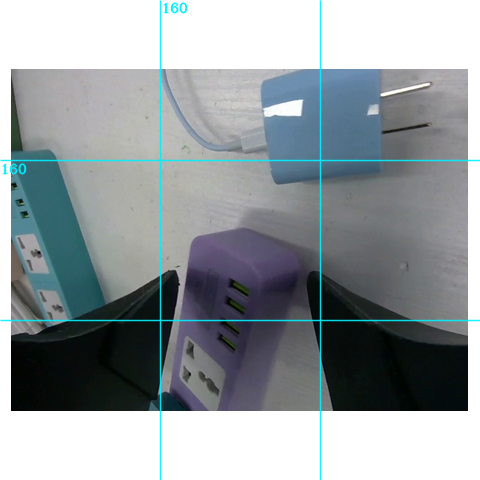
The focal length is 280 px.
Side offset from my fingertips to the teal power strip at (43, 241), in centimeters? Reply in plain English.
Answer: 15.3 cm left or so.
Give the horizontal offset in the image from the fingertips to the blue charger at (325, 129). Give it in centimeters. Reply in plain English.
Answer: Close to 3.0 cm right.
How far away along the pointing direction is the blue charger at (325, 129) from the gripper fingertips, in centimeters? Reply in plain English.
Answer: About 1.4 cm along the axis.
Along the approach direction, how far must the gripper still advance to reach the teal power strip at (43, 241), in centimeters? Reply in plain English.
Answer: 5.5 cm more.
